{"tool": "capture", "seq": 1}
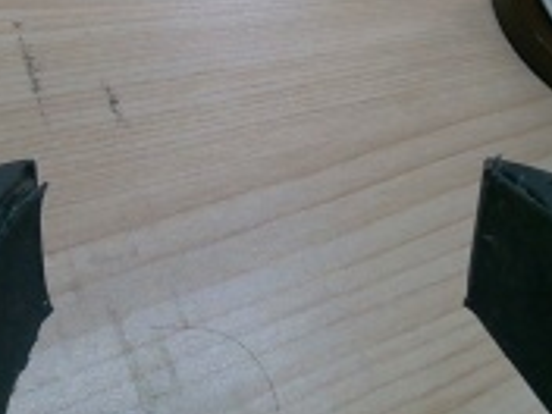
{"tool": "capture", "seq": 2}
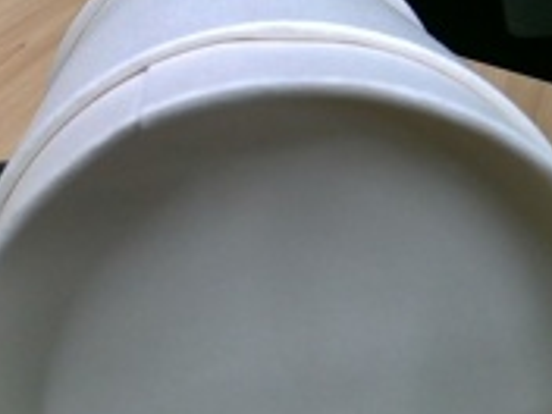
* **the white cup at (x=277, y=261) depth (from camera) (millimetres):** 66
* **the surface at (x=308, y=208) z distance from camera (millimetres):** 65
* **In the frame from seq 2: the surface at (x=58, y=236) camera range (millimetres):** 63
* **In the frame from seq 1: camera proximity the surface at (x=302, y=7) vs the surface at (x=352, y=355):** surface at (x=352, y=355)
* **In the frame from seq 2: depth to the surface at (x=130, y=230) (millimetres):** 64
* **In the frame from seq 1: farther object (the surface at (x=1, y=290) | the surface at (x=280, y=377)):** surface at (x=280, y=377)
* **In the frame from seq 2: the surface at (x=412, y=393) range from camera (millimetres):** 71
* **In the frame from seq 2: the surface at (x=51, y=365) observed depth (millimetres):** 67
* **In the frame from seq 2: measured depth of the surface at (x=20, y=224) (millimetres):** 60
